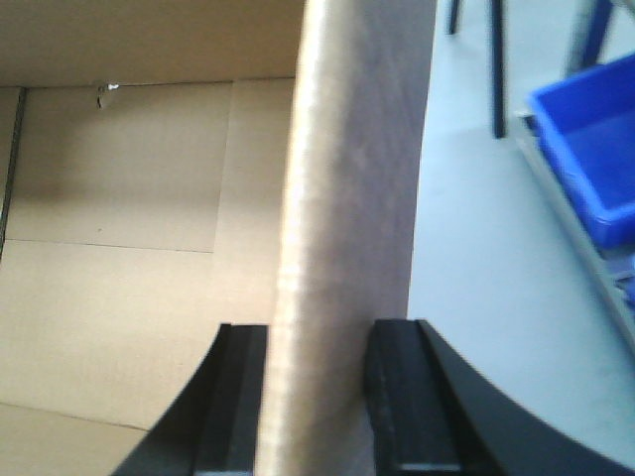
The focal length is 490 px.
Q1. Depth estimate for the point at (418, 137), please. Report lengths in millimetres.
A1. That's 189mm.

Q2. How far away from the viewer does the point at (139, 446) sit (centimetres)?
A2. It's 7.5cm away.

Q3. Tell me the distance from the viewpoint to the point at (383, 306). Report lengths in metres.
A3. The camera is 0.131m from the point at (383, 306).

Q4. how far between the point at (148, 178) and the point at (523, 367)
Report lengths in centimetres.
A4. Looks like 89.7cm.

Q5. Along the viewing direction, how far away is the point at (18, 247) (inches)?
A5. Close to 15.7in.

